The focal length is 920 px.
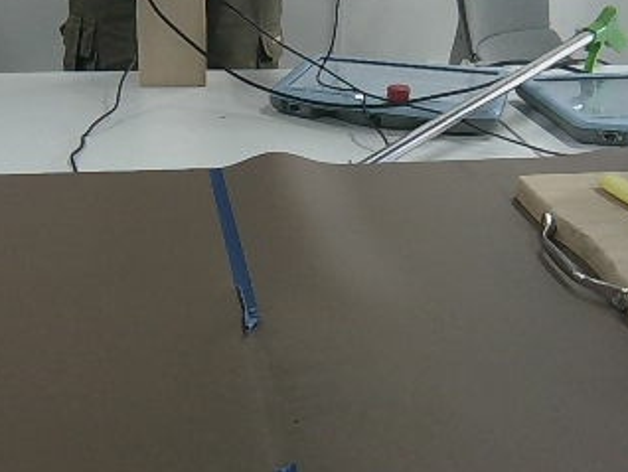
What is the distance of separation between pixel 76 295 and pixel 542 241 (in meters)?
0.294

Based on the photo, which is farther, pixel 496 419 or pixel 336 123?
pixel 336 123

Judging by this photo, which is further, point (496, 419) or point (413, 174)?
point (413, 174)

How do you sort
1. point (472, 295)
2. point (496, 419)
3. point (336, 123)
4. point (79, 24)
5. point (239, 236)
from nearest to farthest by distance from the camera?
1. point (496, 419)
2. point (472, 295)
3. point (239, 236)
4. point (336, 123)
5. point (79, 24)

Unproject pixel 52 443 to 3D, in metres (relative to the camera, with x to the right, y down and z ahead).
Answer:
(-0.114, 0.091, 0.402)

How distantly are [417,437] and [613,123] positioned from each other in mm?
795

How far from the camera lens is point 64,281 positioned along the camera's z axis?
53.6 cm

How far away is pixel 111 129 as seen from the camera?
1.105 metres

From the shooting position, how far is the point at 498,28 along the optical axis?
7.226ft

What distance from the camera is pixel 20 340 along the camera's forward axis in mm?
476

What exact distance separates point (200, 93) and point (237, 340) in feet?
2.694

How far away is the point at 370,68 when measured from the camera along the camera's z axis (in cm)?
128.6

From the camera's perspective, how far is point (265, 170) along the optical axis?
699 millimetres

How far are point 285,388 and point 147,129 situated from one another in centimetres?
71.9

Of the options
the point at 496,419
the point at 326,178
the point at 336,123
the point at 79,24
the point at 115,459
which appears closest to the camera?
the point at 115,459

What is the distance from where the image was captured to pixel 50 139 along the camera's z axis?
3.503 ft

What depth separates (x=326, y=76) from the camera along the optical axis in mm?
1248

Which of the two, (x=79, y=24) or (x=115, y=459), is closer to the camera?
(x=115, y=459)

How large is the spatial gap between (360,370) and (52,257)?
21.7 centimetres

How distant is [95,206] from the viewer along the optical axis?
63.6 centimetres

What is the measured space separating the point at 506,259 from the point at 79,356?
272 mm

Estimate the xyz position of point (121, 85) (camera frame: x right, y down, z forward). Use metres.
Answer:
(-0.269, -0.210, 1.275)

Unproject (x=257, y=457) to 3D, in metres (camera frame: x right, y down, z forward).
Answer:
(-0.024, 0.096, 0.399)
